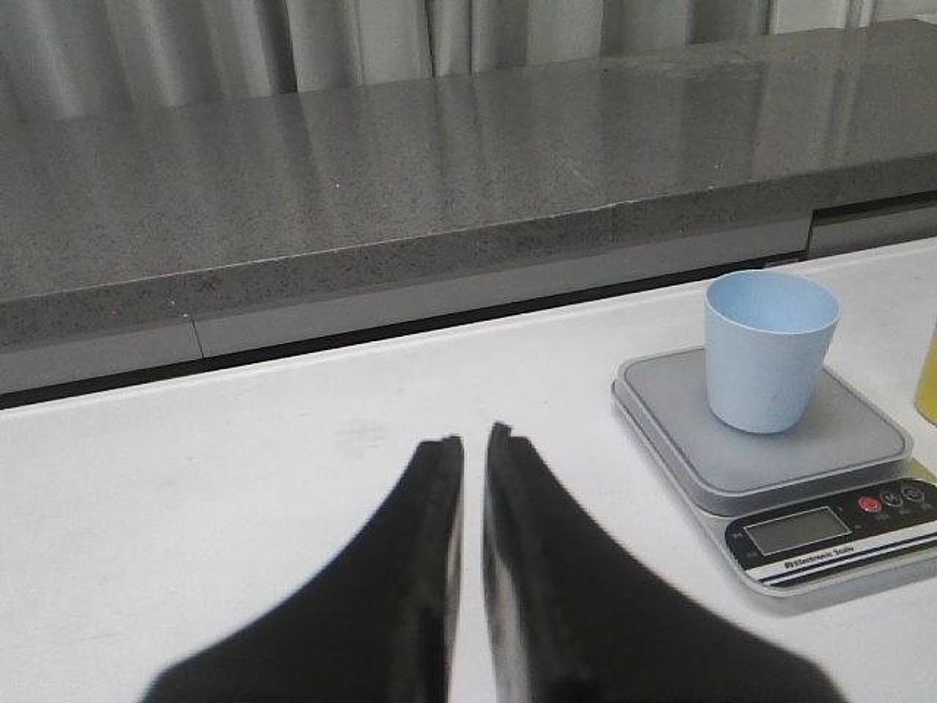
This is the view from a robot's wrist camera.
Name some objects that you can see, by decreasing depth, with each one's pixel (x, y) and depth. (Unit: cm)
digital kitchen scale: [838, 495], 42.7 cm
light blue cup: [769, 334], 40.0 cm

